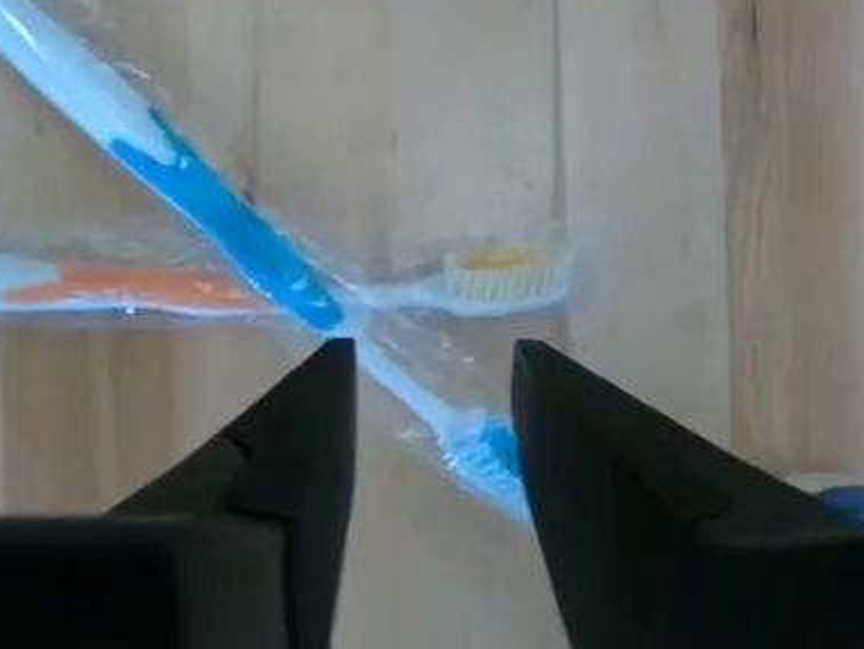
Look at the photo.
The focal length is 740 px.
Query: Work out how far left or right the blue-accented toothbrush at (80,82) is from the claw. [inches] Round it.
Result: Left: 3 in
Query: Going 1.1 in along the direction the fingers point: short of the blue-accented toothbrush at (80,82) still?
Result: Yes
